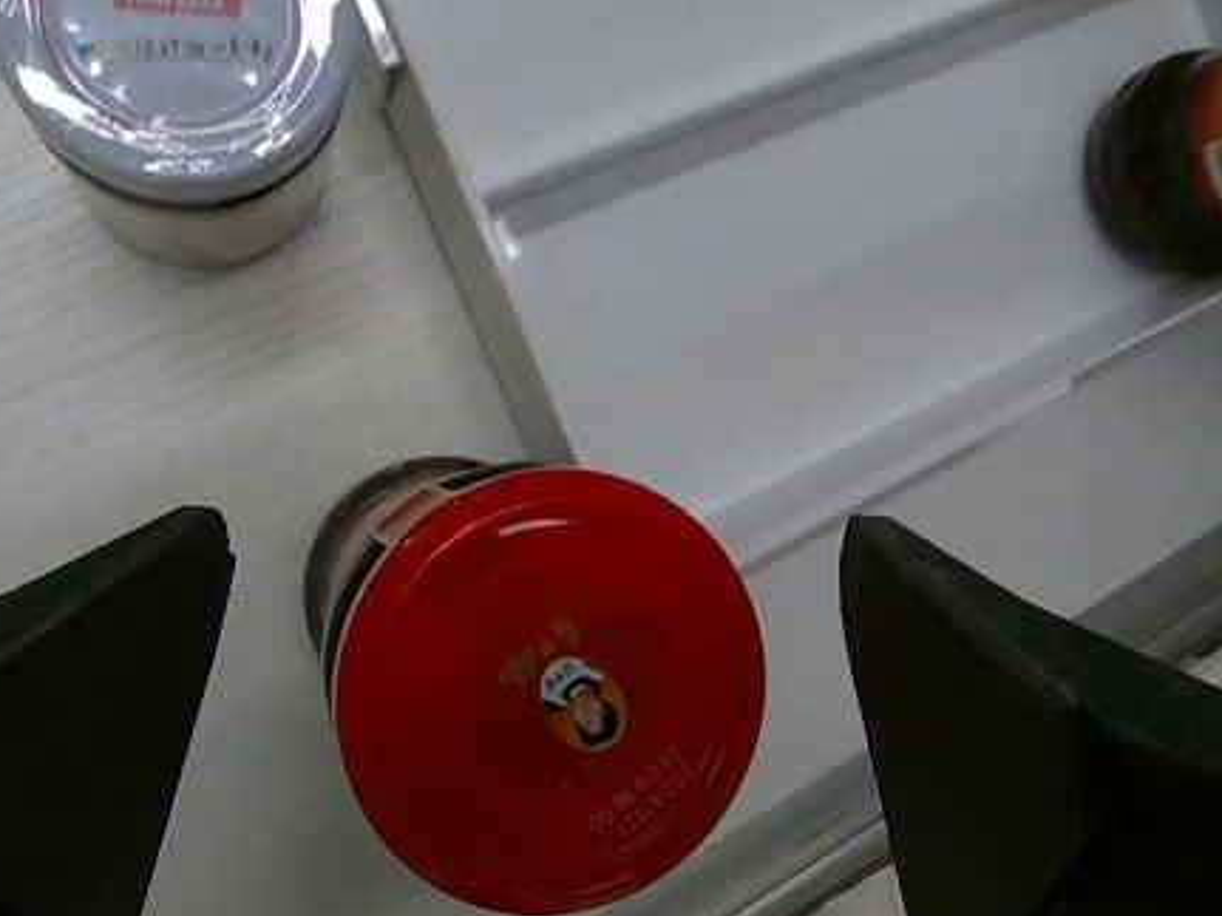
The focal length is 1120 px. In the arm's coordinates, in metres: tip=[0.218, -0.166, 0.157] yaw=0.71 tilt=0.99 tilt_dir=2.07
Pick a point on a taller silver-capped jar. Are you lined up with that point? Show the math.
Taller silver-capped jar: at (171, 18)
Where the gripper would land if it went straight down: (510, 535)
Offset right in the image ≈ -0.050 m
Offset up in the image ≈ 0.085 m
Image right, in the arm's axes = (cos(yaw), sin(yaw)) = (cos(0.71), sin(0.71)) = (0.758, 0.652)
Image up, in the arm's axes = (-sin(yaw), cos(yaw)) = (-0.652, 0.758)
Move = offset right * image right + offset up * image up = -0.050 * (0.758, 0.652) + 0.085 * (-0.652, 0.758) = (-0.093, 0.032) m
Target = tip + move = (0.218, -0.166) + (-0.093, 0.032) = (0.125, -0.134) m
Distance to move = sqrt((-0.093)^2 + 0.032^2) = 0.098 m
Lined up (within 0.02 m)? 0.098 >= 0.02, so no
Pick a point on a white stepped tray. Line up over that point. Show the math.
White stepped tray: at (764, 12)
Where the gripper would land if it went straight down: (510, 535)
Offset right in the image ≈ 0.103 m
Offset up in the image ≈ 0.142 m
Image right, in the arm's axes = (cos(yaw), sin(yaw)) = (cos(0.71), sin(0.71)) = (0.758, 0.652)
Image up, in the arm's axes = (-sin(yaw), cos(yaw)) = (-0.652, 0.758)
Move = offset right * image right + offset up * image up = 0.103 * (0.758, 0.652) + 0.142 * (-0.652, 0.758) = (-0.015, 0.175) m
Target = tip + move = (0.218, -0.166) + (-0.015, 0.175) = (0.203, 0.009) m
Distance to move = sqrt((-0.015)^2 + 0.175^2) = 0.176 m
Lined up before the move (within 0.02 m)? 0.176 >= 0.02, so no
